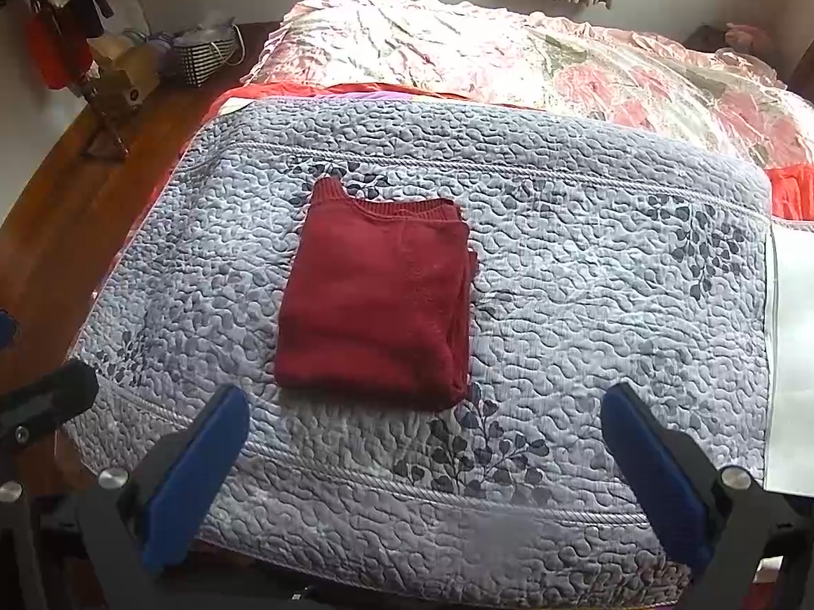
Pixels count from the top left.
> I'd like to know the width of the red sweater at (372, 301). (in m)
Approximately 0.238 m
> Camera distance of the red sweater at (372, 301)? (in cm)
Approximately 51.8 cm
